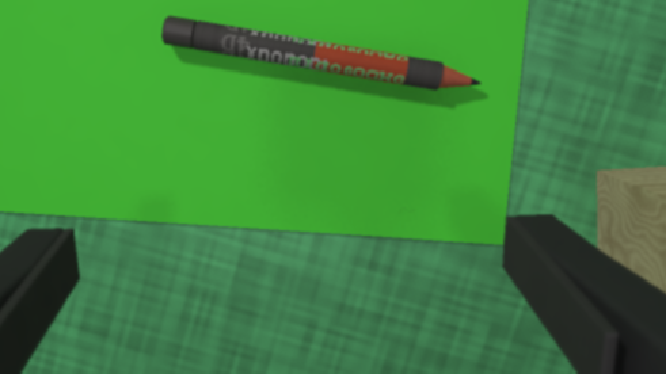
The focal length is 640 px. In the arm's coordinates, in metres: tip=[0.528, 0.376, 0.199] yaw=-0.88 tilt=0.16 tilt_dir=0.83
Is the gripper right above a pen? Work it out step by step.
Pen: at (311, 54)
Spot straight below the gripper: (294, 162)
Error right in the image ≈ 0.008 m
Error up in the image ≈ 0.040 m
Image right, in the arm's axes = (cos(yaw), sin(yaw)) = (cos(-0.88), sin(-0.88)) = (0.637, -0.771)
Image up, in the arm's axes = (-sin(yaw), cos(yaw)) = (0.771, 0.637)
Move = error right × image right + error up × image up = 0.008 × (0.637, -0.771) + 0.040 × (0.771, 0.637) = (0.036, 0.019) m
New position = tip + move = (0.528, 0.376) + (0.036, 0.019) = (0.564, 0.395) m
Distance to move = √(0.036² + 0.019²) = 0.041 m
Lined up (within 0.02 m)? 0.041 ≥ 0.02, so no
